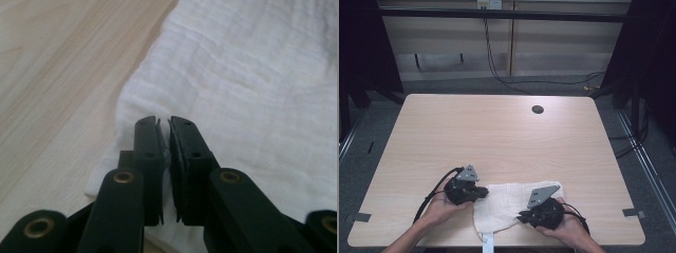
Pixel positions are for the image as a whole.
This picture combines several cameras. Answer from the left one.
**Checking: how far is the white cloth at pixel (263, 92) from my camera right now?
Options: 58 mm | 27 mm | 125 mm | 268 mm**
125 mm

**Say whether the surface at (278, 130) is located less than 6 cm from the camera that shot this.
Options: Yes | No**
No

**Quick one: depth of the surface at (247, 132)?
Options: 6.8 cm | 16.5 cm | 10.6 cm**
10.6 cm

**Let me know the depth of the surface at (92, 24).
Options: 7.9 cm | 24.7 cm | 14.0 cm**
14.0 cm

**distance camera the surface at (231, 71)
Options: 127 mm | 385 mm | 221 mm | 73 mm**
127 mm

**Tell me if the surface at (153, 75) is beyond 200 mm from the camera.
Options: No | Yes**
No

